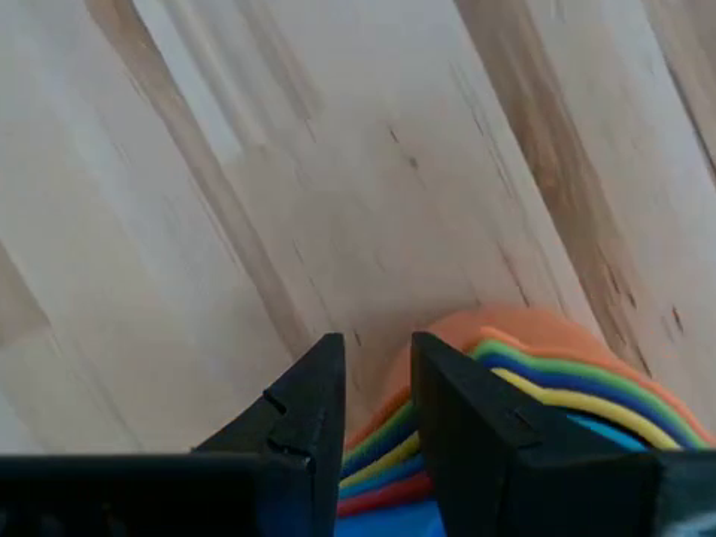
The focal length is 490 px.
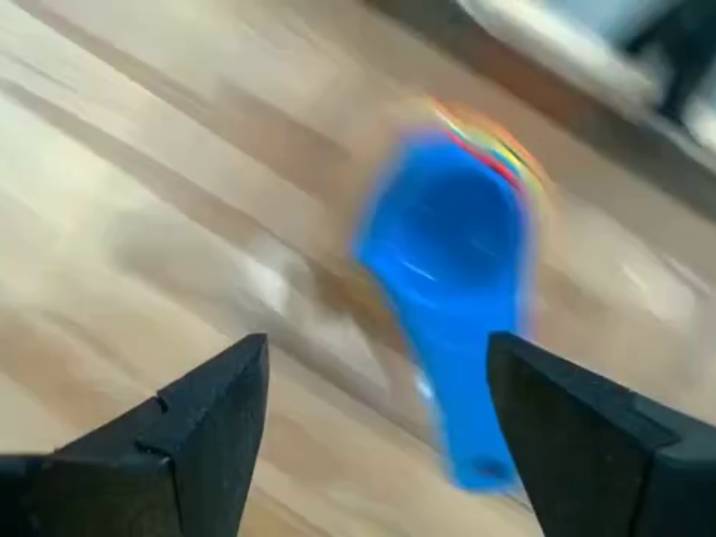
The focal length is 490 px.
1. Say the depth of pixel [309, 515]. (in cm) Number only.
25.1
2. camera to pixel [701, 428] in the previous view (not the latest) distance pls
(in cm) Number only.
15.9
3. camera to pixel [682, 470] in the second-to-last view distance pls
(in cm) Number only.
3.6
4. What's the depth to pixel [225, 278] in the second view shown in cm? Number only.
24.1
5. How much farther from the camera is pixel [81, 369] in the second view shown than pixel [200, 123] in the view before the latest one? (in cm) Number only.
8.8
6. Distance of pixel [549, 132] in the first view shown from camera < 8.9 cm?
No.
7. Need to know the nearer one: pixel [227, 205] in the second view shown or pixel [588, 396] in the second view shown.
pixel [588, 396] in the second view shown
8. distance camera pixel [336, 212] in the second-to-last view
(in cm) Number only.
16.0
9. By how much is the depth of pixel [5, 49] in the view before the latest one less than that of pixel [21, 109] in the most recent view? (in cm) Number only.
7.5
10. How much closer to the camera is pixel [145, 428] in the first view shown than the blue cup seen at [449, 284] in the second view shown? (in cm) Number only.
4.6
